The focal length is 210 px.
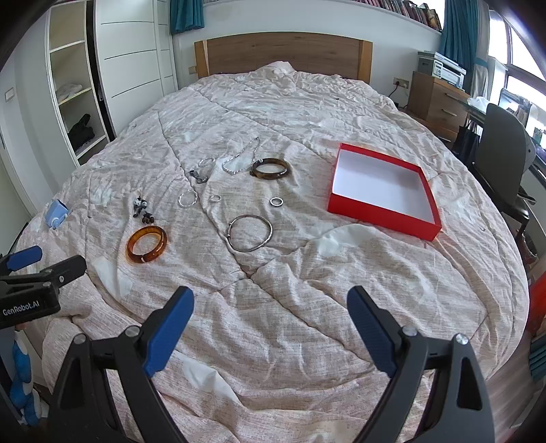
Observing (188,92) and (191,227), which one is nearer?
(191,227)

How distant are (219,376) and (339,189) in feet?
1.16

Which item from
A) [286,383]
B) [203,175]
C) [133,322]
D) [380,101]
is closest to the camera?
[286,383]

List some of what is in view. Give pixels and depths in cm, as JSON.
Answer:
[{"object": "crumpled pink-beige quilt", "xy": [307, 272], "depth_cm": 25.8}]

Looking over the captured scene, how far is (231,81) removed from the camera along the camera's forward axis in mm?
1167

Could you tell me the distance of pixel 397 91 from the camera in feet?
4.56

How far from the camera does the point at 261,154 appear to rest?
0.46 m

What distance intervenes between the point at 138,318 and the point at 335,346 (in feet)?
0.80

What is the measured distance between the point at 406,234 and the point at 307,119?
52.7cm

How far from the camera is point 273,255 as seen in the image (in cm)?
28.1

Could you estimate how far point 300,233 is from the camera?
0.30m

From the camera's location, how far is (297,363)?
182mm

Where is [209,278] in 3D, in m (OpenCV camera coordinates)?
(-0.079, 0.064, 0.263)

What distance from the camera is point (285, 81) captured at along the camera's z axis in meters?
1.08

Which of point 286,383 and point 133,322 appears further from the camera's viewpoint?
point 133,322

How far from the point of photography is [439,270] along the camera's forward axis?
9.34 inches

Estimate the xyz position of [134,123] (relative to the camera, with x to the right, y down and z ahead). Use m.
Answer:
(-0.722, -0.566, 0.838)

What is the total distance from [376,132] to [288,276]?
0.63 metres
